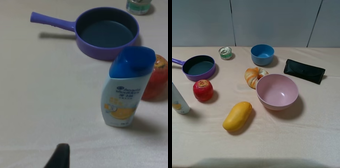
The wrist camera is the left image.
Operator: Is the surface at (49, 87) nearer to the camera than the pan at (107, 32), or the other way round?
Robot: It looks like the surface at (49, 87) is nearer.
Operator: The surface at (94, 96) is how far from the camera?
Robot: 43.1 cm.
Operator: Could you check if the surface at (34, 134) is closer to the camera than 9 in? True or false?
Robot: false
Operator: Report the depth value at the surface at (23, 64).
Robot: Its depth is about 48.0 cm.
